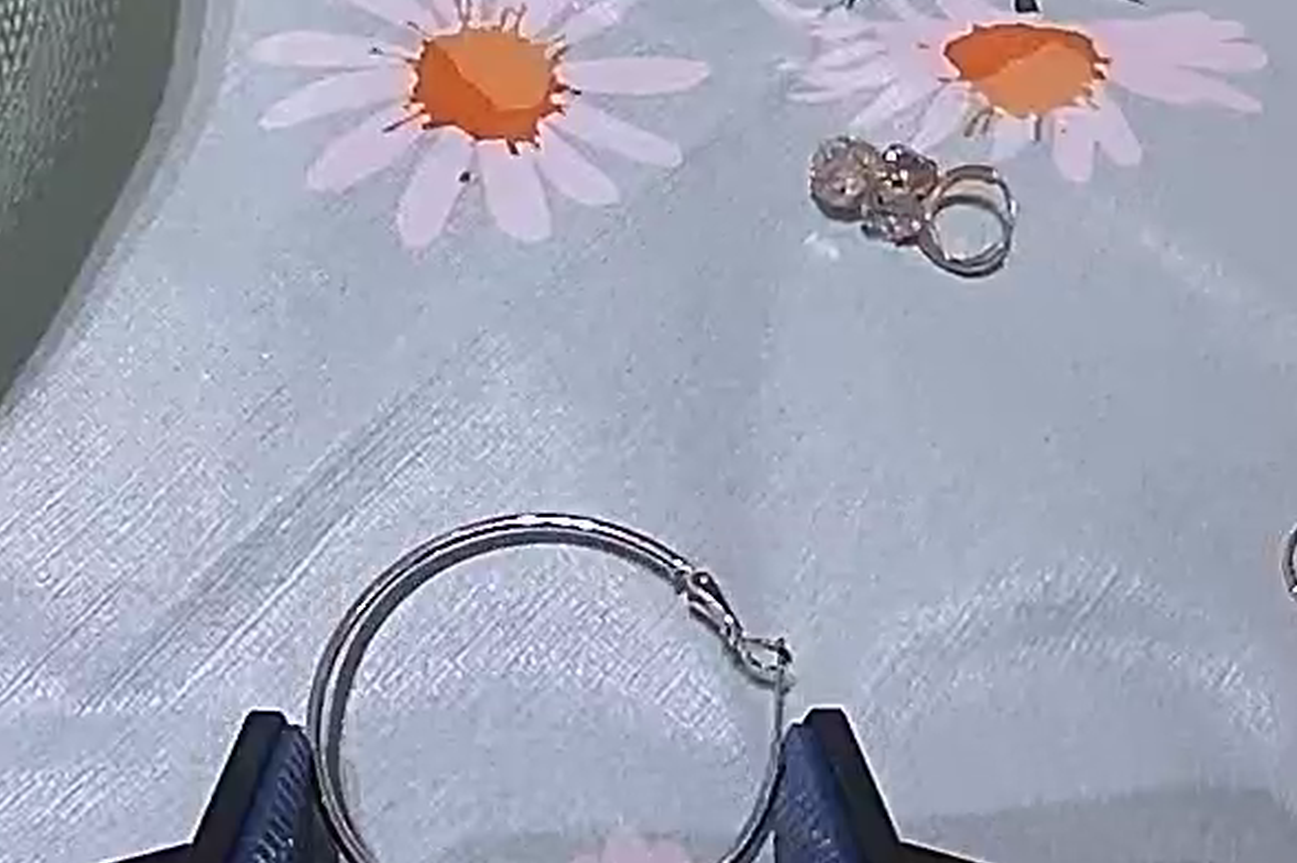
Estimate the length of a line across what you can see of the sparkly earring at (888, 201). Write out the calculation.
Actual span ≈ 2.6 cm
Endpoints: (808, 182), (1013, 232)
Span in the image = √((1013 − 808)² + (232 − 182)²) = 211 px
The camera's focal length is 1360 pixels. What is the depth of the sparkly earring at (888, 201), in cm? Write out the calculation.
Depth = focal length × actual span / span in the image = 1360 × 2.6 / 211 = 16.8 cm
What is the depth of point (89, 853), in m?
0.122
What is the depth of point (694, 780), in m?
0.125
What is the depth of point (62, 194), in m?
0.161
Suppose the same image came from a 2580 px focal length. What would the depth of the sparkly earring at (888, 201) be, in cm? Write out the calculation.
Depth = focal length × actual span / span in the image = 2580 × 2.6 / 211 = 31.8 cm
